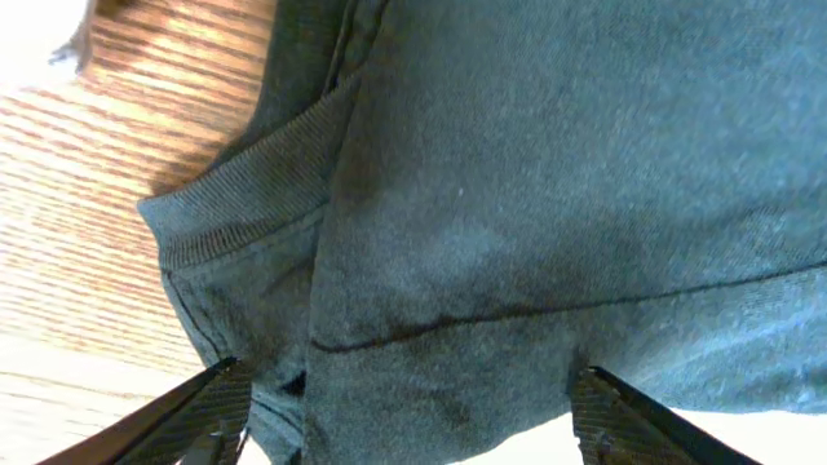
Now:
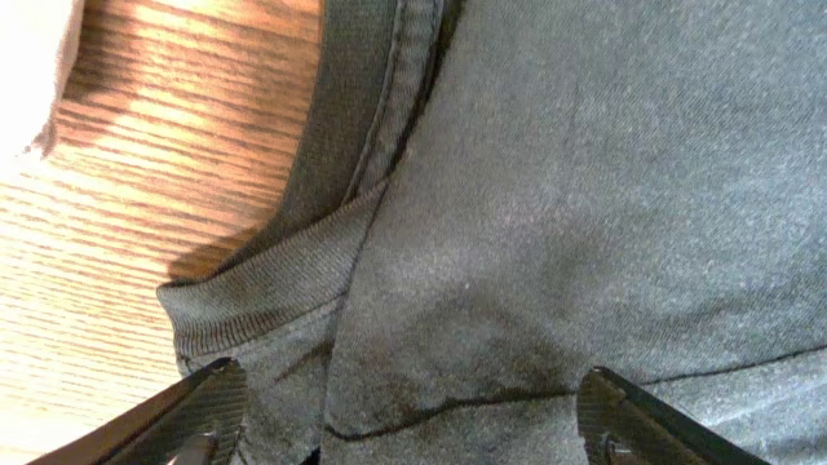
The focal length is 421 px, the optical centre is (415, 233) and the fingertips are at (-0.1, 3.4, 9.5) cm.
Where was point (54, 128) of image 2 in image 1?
[89, 48]
